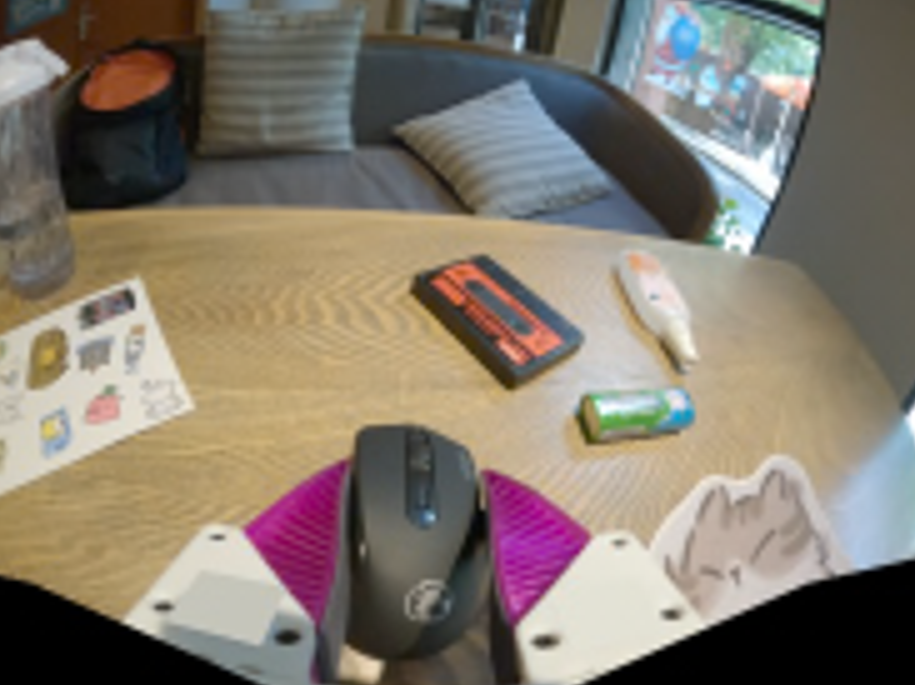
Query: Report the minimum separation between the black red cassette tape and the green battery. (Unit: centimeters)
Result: 4
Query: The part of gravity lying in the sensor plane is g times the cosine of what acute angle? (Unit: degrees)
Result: 42
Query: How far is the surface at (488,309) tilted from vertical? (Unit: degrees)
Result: 88
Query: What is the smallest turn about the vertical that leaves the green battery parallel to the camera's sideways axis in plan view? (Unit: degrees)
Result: 3
